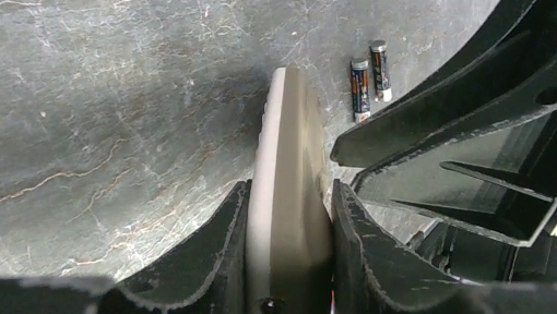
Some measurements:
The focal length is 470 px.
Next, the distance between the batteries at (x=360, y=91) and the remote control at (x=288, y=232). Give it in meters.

Just about 0.197 m.

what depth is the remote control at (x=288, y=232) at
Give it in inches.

Around 4.2 in.

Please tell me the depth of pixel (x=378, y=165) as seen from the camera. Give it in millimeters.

Its depth is about 182 mm.

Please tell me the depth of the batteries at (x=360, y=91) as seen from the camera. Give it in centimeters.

I'd say 28.9 cm.

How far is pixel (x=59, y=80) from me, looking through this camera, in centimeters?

The depth is 14.0 cm.

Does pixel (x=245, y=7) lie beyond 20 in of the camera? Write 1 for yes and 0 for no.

0

